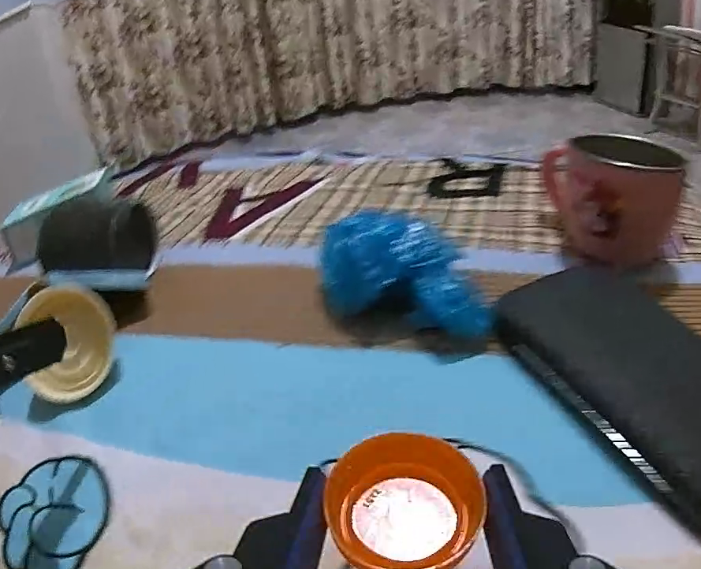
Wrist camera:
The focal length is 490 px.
How far is the surface at (25, 353) from where the picture was taken? Answer in a sentence.
Answer: I'd estimate 15 cm.
What distance is the surface at (364, 496) from the camera at? Answer in a sentence.
Answer: I'd estimate 11 cm.
The surface at (593, 226) vs the surface at (327, 398), which is nearer the lens? Answer in a sentence.
Answer: The surface at (327, 398) is closest.
